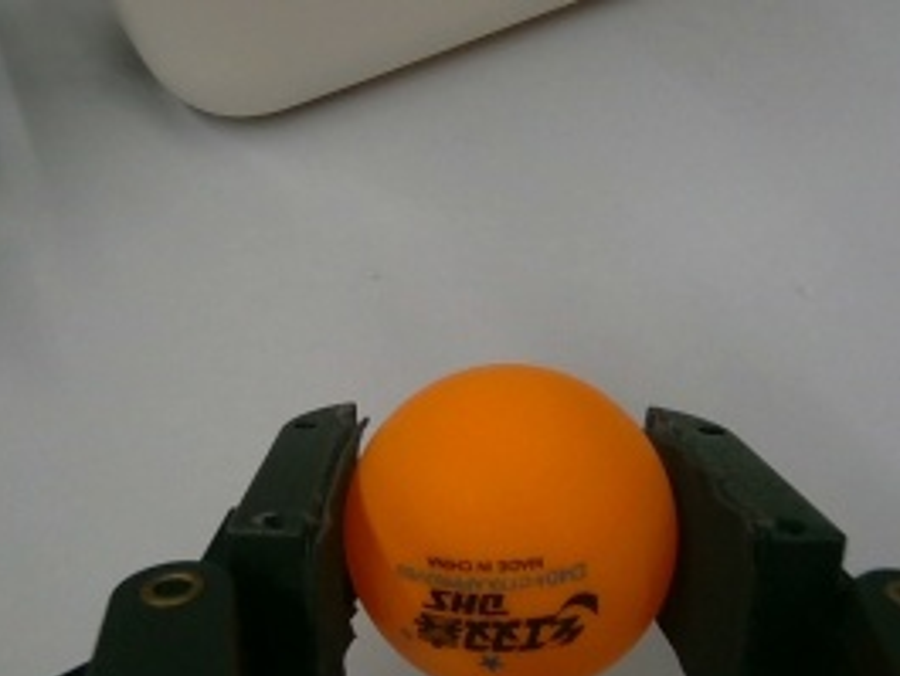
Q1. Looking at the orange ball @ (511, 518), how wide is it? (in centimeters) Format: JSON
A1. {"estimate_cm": 3.1}

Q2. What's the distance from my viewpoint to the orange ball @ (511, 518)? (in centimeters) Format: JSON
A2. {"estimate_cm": 6.2}

